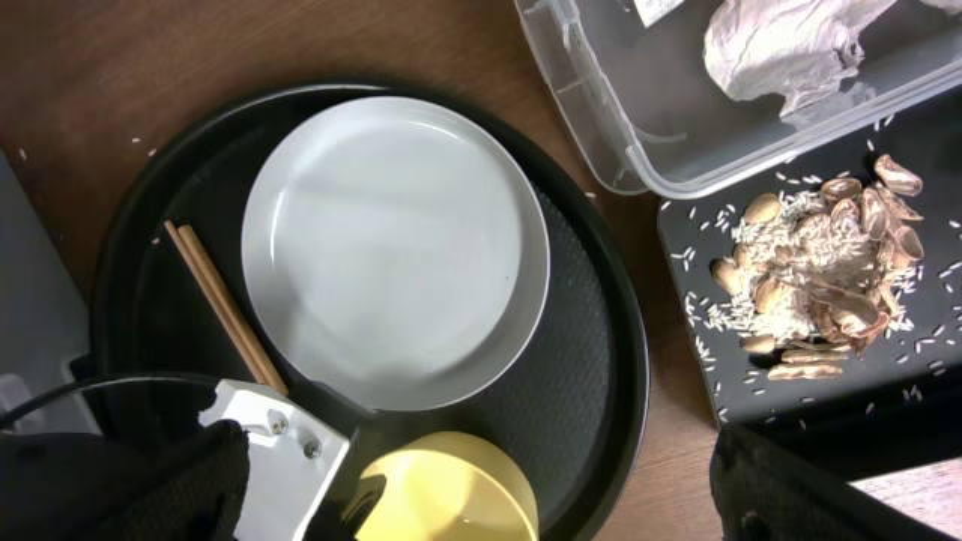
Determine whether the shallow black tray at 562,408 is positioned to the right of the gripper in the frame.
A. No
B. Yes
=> B.
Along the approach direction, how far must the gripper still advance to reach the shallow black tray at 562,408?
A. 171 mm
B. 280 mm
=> A.
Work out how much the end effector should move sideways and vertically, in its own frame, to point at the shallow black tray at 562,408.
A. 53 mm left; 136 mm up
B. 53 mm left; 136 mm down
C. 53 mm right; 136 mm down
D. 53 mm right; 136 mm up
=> C.
